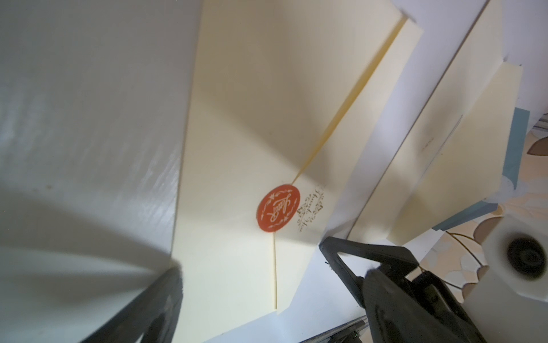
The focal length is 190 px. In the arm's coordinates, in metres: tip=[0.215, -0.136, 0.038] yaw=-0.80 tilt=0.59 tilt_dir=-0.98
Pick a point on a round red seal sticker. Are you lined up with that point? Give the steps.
Round red seal sticker: at (278, 206)
Going straight down, the gripper lands at: (248, 239)
Offset right in the picture ≈ 0.020 m
Offset up in the picture ≈ 0.015 m
Picture right, in the arm's axes = (cos(yaw), sin(yaw)) = (cos(-0.80), sin(-0.80)) = (0.697, -0.717)
Picture up, in the arm's axes = (-sin(yaw), cos(yaw)) = (0.717, 0.697)
Move = offset right × picture right + offset up × picture up = 0.020 × (0.697, -0.717) + 0.015 × (0.717, 0.697) = (0.025, -0.004) m
Goal = tip + move = (0.215, -0.136) + (0.025, -0.004) = (0.240, -0.140) m
Distance to move = √(0.025² + (-0.004)²) = 0.025 m
Lined up (within 0.02 m)? 0.025 ≥ 0.02, so no
